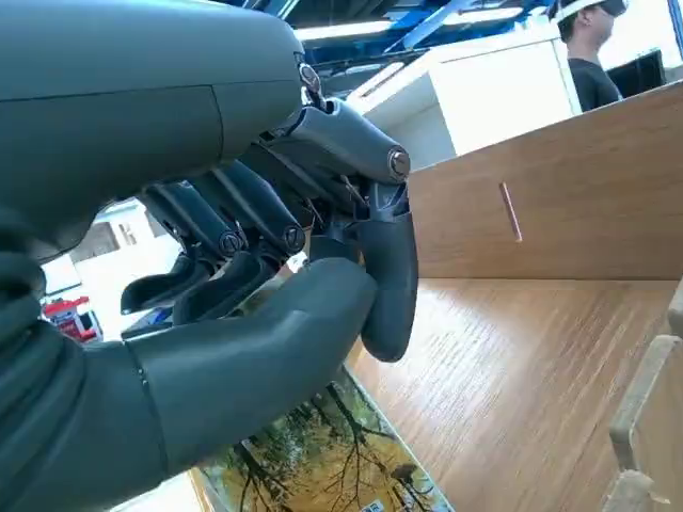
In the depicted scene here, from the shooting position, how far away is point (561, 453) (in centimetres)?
12.9

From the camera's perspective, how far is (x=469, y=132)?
469mm

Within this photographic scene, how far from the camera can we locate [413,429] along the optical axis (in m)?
0.180

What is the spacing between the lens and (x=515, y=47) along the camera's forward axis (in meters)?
0.496

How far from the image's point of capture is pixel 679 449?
0.072 m

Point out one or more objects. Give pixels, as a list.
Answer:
- card (331, 464)

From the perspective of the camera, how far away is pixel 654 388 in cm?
7.0

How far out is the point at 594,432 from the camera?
0.128 m

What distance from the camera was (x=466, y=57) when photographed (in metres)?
0.466
